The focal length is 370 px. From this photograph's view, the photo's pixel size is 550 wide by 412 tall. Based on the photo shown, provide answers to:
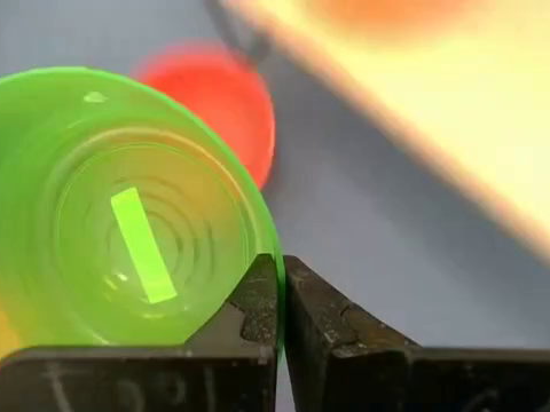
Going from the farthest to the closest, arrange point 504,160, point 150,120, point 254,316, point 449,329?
point 449,329 → point 504,160 → point 150,120 → point 254,316

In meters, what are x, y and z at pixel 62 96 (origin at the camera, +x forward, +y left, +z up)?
(0.117, 0.071, 0.037)

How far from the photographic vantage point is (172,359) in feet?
0.109

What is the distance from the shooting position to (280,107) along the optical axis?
0.372m

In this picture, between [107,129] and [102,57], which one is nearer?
[107,129]

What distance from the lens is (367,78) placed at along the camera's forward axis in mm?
212

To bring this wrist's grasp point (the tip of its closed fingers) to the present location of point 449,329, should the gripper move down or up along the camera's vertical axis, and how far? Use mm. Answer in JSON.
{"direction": "down", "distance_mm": 82}

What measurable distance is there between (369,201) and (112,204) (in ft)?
0.819

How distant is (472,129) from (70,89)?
7.45 inches

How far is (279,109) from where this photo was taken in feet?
1.220

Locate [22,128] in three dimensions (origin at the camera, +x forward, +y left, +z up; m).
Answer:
(0.120, 0.088, 0.027)

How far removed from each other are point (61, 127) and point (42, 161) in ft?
0.054

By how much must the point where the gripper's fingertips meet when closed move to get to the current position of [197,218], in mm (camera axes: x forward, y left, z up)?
(31, 30, 14)

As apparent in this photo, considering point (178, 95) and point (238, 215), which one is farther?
point (178, 95)

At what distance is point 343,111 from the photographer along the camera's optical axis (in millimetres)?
360

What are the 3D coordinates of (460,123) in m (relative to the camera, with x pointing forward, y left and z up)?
(0.202, -0.096, 0.043)

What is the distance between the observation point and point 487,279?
0.316 metres

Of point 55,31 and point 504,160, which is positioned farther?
point 55,31

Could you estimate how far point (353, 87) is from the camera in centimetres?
21.3

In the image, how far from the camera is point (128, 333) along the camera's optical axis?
14.2 centimetres

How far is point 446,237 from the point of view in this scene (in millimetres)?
326

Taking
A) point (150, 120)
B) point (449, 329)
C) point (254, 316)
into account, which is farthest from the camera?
point (449, 329)

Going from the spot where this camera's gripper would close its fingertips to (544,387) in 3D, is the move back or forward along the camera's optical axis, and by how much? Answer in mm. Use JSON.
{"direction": "back", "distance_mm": 73}

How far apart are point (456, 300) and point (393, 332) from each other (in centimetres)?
28.9

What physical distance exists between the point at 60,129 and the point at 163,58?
12.49 inches

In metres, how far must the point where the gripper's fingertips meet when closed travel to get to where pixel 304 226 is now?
0.241

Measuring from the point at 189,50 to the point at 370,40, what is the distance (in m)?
0.252
